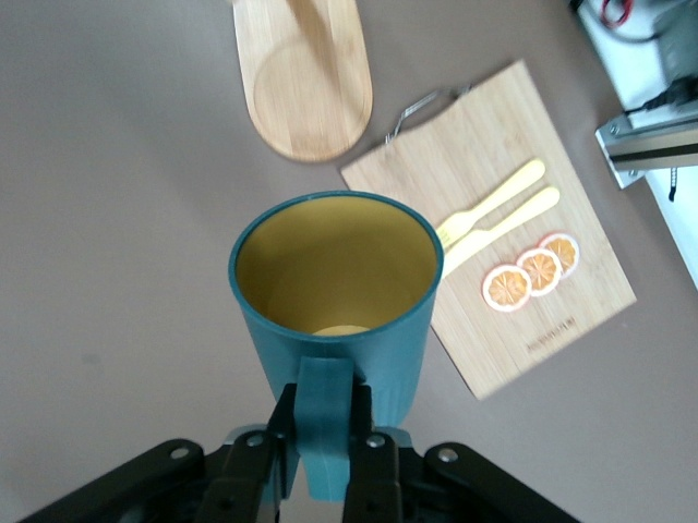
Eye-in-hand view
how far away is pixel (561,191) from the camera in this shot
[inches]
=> Approximately 19.5 in.
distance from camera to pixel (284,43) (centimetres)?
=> Approximately 44.5 cm.
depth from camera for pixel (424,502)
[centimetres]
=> Approximately 10.7 cm.
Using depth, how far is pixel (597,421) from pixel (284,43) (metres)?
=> Approximately 0.613 m.
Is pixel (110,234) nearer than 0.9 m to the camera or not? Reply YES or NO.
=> YES.
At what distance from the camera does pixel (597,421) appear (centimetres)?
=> Approximately 56.6 cm.
